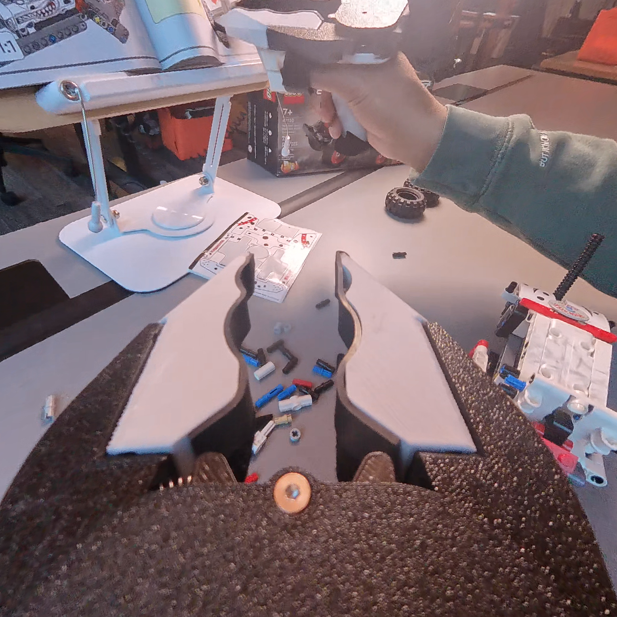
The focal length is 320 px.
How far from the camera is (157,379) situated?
0.077 metres

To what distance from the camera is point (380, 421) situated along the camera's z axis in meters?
0.070

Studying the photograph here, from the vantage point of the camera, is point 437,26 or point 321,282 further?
point 321,282

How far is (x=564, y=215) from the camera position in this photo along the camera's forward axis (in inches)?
10.20

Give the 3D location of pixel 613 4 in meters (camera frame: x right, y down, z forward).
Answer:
(3.189, -3.197, 3.236)

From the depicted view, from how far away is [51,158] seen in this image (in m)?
1.775

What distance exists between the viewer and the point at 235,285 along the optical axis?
0.111 metres

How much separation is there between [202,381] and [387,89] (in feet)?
0.878

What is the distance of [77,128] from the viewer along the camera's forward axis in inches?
61.02

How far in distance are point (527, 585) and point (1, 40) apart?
0.313 metres

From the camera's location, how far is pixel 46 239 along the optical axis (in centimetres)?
34.3

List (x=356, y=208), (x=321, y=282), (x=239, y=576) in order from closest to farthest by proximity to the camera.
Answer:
(x=239, y=576)
(x=321, y=282)
(x=356, y=208)

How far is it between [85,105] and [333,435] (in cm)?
28.4

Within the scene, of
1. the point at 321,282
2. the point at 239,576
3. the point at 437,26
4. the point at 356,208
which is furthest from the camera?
the point at 356,208

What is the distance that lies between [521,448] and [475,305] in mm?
301

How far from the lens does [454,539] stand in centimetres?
5.0

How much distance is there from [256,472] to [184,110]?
2.295 meters

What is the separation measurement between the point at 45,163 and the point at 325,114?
2.346 meters

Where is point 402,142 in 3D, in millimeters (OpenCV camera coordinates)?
(80, -143, 266)

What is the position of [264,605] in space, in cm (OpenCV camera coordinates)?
(-0.6, 3.8, 4.3)

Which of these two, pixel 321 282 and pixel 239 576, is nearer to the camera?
pixel 239 576

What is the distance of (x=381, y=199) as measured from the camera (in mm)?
476
